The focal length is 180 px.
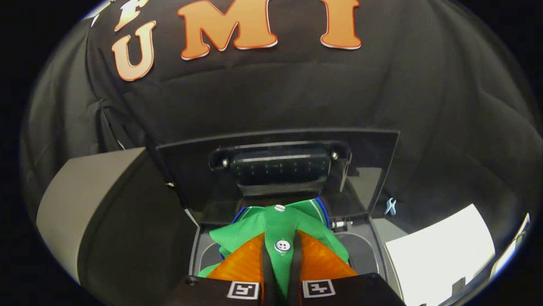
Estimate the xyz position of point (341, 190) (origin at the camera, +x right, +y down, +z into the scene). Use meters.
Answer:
(0.122, 0.074, 0.295)

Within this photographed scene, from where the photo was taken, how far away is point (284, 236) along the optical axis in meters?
0.12

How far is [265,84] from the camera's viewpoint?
0.66m

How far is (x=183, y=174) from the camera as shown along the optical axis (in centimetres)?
28.5

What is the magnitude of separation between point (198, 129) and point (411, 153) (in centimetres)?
110.0

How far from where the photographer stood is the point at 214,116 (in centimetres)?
76.0

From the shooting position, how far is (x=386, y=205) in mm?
1080

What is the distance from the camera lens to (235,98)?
703mm

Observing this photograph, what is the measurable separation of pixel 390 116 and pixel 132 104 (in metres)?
1.31

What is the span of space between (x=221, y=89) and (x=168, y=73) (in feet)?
0.90

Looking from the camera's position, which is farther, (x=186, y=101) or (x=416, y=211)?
(x=416, y=211)

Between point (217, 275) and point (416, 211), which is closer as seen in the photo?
point (217, 275)

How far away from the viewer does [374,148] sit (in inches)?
9.94

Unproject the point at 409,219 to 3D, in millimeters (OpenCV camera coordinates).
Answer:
(971, 530, 928)

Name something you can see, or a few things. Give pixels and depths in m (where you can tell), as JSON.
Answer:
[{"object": "black cloth wall", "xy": [266, 93], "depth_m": 0.683}, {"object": "grey panel", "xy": [83, 197]}, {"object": "small pale blue clip", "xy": [390, 206], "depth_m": 1.040}, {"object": "bright white sheet", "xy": [438, 254]}]

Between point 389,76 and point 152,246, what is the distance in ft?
3.17

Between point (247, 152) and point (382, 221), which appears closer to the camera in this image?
point (247, 152)

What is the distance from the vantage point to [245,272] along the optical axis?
0.08m
